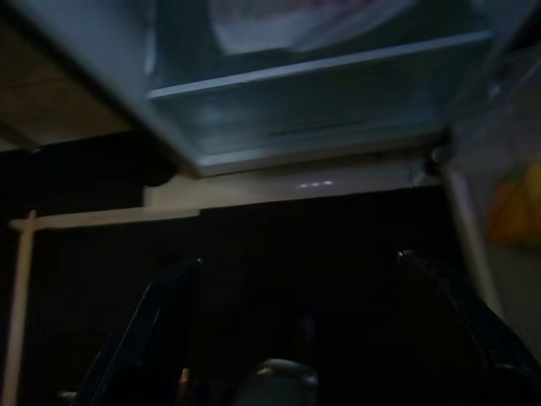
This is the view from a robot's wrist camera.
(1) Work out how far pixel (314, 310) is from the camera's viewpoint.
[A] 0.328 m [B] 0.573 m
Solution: [B]
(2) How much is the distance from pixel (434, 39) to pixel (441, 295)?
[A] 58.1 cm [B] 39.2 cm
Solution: [B]
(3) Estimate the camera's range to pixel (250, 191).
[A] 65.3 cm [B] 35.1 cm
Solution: [A]
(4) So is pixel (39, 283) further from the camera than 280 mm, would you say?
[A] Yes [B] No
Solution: [A]
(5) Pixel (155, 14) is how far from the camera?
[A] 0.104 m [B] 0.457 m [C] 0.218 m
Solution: [B]
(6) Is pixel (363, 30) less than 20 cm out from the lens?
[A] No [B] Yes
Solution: [A]
